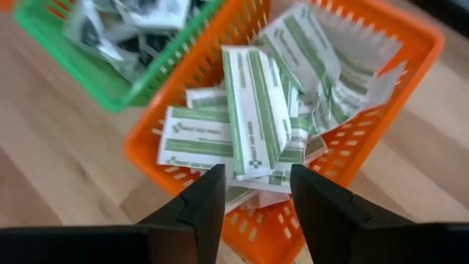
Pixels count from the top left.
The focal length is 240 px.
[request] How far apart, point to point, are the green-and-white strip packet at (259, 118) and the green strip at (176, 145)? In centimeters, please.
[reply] 5.0
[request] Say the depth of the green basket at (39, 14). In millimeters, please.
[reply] 167
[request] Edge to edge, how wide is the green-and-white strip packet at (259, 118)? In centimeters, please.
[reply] 3.3
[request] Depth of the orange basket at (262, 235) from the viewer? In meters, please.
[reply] 0.137
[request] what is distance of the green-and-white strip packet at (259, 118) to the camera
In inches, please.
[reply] 5.2
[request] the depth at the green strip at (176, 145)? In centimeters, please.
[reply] 13.5
